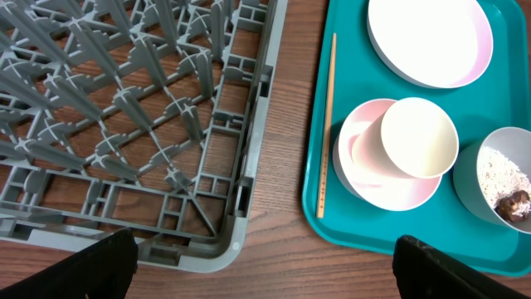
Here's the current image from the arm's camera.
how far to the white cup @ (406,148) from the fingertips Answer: Roughly 7.6 in.
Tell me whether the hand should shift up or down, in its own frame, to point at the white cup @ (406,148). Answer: Go down.
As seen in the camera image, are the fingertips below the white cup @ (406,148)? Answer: Yes.
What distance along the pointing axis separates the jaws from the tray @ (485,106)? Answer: It's 11.5 in.
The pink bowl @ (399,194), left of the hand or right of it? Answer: Pretty sure it's right.
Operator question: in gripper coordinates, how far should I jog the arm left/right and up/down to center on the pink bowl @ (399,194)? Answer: Move 5.6 in right and 3.8 in down.
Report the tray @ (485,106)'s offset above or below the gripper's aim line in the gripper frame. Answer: Go 1.5 in down.
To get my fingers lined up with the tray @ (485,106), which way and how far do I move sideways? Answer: Close to 12.1 in right.
